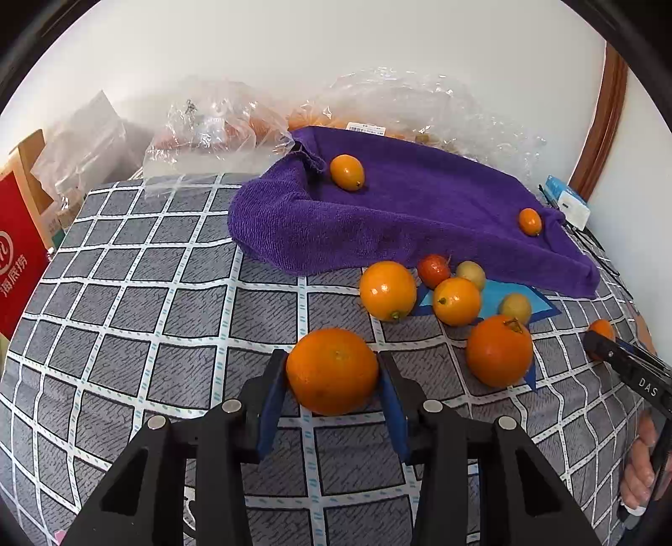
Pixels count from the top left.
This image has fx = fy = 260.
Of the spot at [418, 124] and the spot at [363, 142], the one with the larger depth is the spot at [418, 124].
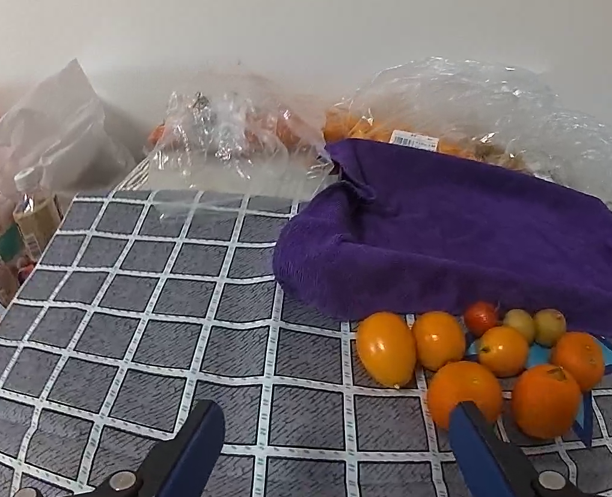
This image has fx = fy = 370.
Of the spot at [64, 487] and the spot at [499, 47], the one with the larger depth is the spot at [499, 47].
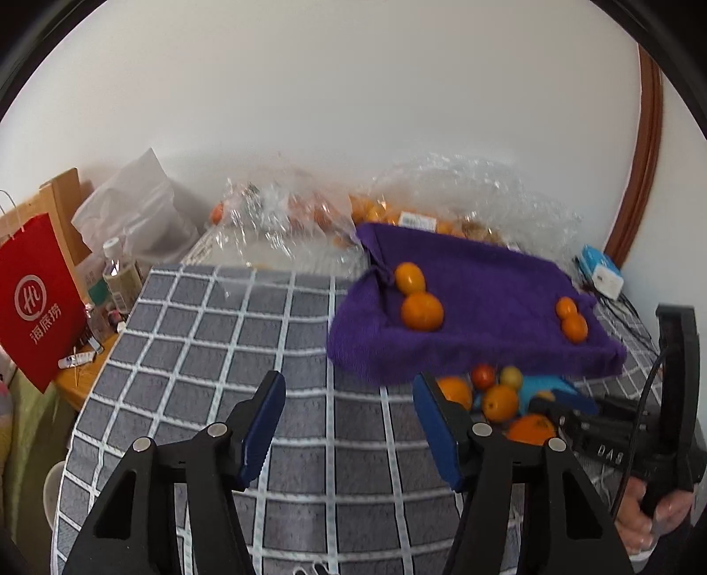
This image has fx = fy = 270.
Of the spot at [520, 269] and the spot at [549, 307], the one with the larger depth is the spot at [520, 269].
